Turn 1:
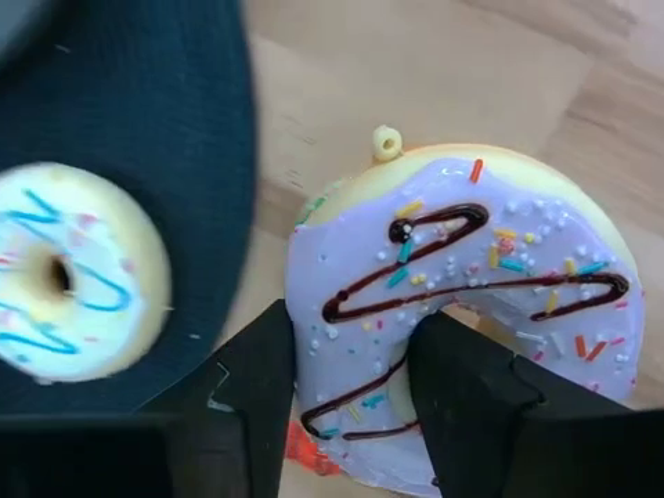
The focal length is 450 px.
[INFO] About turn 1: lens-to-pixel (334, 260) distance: 8.8 centimetres.
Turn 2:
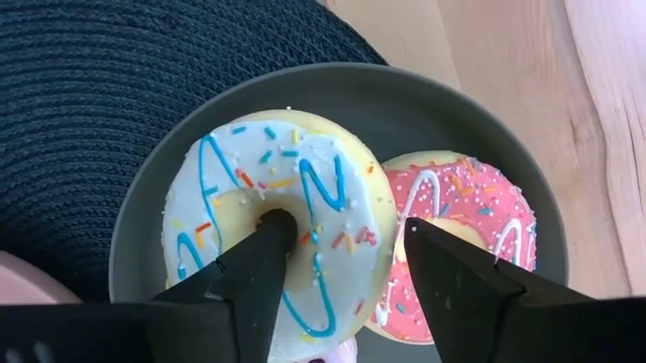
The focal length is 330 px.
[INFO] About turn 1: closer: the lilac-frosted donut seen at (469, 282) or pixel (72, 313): The lilac-frosted donut seen at (469, 282).
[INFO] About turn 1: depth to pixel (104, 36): 16.6 centimetres.
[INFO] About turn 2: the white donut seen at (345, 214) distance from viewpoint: 9.9 centimetres.
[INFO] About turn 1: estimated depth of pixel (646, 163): 15.2 centimetres.
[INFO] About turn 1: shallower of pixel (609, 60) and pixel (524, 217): Pixel (524, 217).
